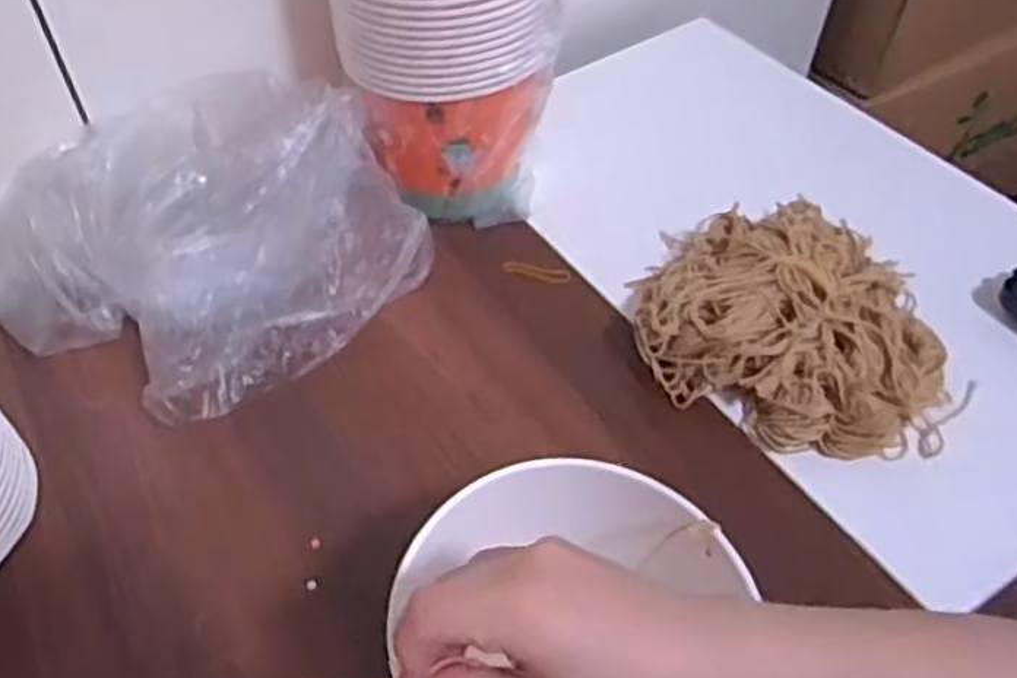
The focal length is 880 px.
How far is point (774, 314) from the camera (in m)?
0.57
